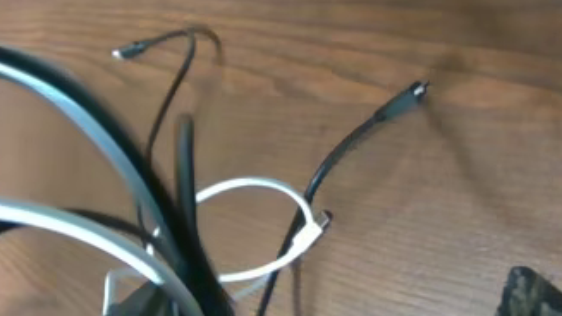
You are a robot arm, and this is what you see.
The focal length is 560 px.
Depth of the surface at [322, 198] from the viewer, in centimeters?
31.2cm

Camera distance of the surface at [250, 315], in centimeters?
33.0cm

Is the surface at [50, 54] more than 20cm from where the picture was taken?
yes

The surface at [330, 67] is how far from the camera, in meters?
0.325m

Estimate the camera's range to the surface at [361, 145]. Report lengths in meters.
0.301m

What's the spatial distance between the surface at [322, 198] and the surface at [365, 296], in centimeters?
5.9cm

